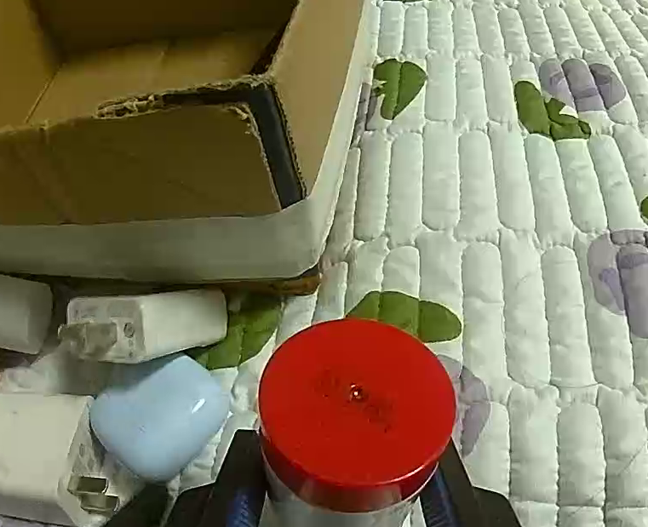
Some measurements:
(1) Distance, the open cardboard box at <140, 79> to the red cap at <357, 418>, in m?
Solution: About 0.279m.
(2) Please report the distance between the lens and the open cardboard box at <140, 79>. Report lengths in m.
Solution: About 0.297m.
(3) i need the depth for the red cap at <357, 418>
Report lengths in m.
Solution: About 0.087m.
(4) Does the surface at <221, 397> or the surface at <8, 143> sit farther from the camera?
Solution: The surface at <221, 397>.
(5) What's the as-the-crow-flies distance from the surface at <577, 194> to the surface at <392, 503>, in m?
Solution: About 0.163m.
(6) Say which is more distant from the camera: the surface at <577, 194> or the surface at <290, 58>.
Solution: The surface at <577, 194>.
